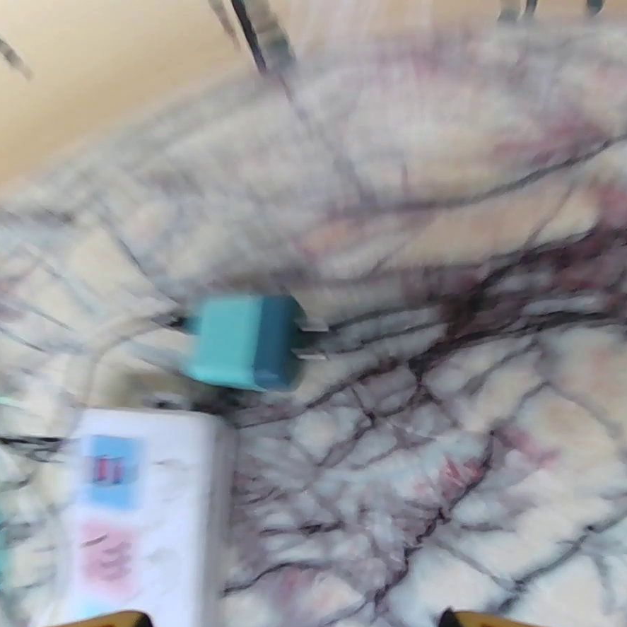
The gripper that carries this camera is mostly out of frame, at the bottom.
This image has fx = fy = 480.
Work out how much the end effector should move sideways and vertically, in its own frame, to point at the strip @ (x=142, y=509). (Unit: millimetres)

74 mm to the left / 62 mm down

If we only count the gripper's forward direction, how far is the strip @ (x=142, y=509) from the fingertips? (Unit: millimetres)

about 89 mm

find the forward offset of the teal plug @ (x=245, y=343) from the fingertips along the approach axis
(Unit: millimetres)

about 130 mm

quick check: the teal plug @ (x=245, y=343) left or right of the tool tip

left

